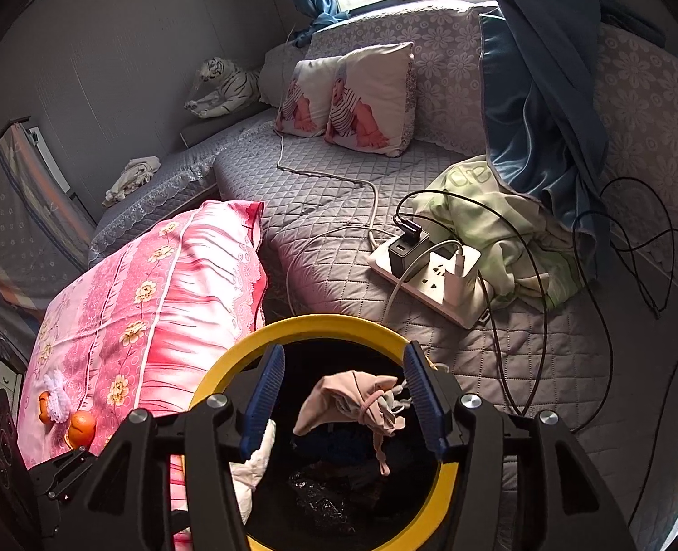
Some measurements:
In the real scene, the white power strip at (x=431, y=280) and the green cloth at (x=495, y=221) are separated by 13.6cm, point to point.
Measured from the camera, the farther of the grey quilted sofa at (x=345, y=217) and the white power strip at (x=431, y=280) is the grey quilted sofa.
Of the spot at pixel (x=146, y=168) and the green cloth at (x=495, y=221), the one with the larger depth is the spot at pixel (x=146, y=168).
The distance from the camera to the spot at pixel (x=396, y=380) is 21.2cm.
Along the camera's viewing axis, the spot at pixel (x=537, y=379) is 26.5cm out.
From the lens, the spot at pixel (x=332, y=201) is about 66.0cm away.
Of the pair the spot at pixel (x=443, y=77) and the spot at pixel (x=370, y=91), the one farther out is the spot at pixel (x=370, y=91).
The z-distance from the camera to the spot at pixel (x=286, y=501) is 24.6cm.
